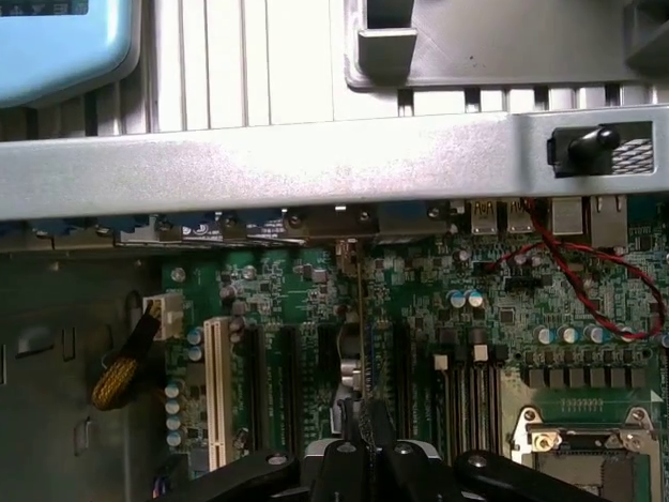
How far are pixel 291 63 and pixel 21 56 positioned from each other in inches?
5.94

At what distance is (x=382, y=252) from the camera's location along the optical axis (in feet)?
0.771

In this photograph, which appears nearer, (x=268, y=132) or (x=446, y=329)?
(x=268, y=132)

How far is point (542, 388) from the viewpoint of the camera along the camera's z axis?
221mm

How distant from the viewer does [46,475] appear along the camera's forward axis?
0.162 m

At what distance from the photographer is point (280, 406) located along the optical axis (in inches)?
9.36

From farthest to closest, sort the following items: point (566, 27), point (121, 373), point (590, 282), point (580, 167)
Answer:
point (566, 27), point (590, 282), point (121, 373), point (580, 167)

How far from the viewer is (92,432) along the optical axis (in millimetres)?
190

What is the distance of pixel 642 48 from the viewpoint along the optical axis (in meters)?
0.225

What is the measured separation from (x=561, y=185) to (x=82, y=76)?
25.6cm

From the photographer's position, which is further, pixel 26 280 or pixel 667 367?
pixel 667 367

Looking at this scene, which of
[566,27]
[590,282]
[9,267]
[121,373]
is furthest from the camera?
[566,27]

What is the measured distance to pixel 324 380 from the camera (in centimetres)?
23.7

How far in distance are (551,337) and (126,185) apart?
0.213 meters

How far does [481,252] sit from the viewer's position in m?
0.230

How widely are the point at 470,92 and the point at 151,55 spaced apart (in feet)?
0.653

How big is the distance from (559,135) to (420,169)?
0.089 ft

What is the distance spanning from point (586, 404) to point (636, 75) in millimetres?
187

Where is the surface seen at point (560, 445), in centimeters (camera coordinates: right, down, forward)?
(12.1, 10.5, 22.3)

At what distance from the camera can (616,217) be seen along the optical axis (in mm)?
197

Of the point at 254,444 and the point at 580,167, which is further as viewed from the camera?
the point at 254,444

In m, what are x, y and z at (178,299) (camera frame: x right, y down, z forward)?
(-0.088, 0.027, 0.236)

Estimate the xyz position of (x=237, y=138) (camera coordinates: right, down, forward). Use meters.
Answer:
(-0.020, -0.023, 0.084)
